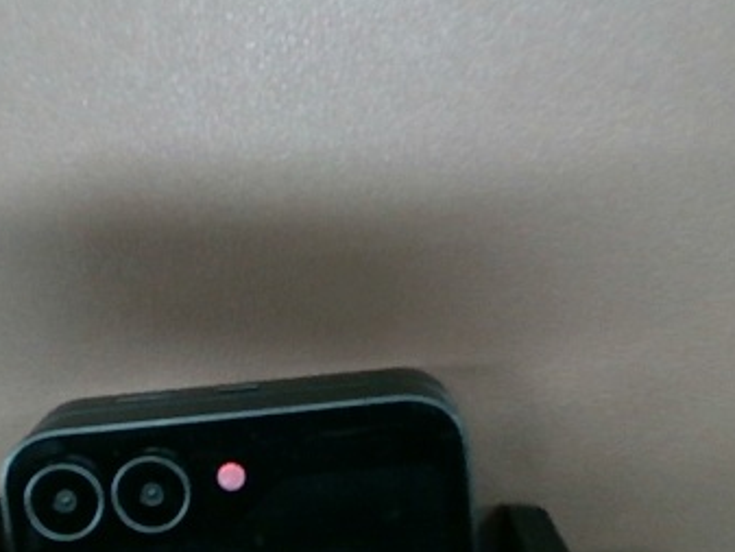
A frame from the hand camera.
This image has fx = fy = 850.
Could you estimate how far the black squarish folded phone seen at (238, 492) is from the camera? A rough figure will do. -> 5 inches.
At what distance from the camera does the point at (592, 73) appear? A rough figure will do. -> 5 inches.
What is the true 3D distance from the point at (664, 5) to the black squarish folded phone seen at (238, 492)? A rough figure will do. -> 4 inches.
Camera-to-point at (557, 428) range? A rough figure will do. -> 6 inches.
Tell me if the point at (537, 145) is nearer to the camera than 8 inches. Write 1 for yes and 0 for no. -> 1
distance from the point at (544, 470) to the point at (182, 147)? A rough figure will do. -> 3 inches.
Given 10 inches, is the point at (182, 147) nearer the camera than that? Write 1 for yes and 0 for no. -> 1
